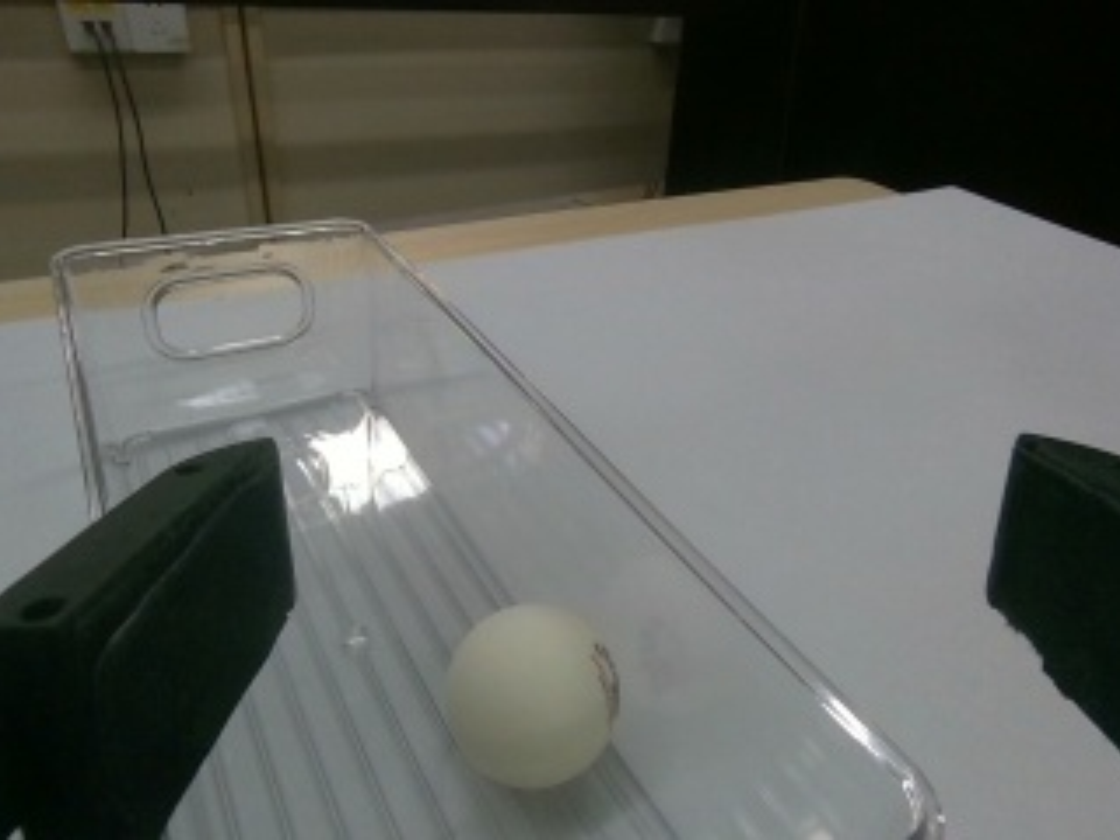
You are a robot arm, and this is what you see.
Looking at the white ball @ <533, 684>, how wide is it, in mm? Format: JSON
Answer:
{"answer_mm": 38}
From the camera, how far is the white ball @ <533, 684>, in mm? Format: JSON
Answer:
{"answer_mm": 165}
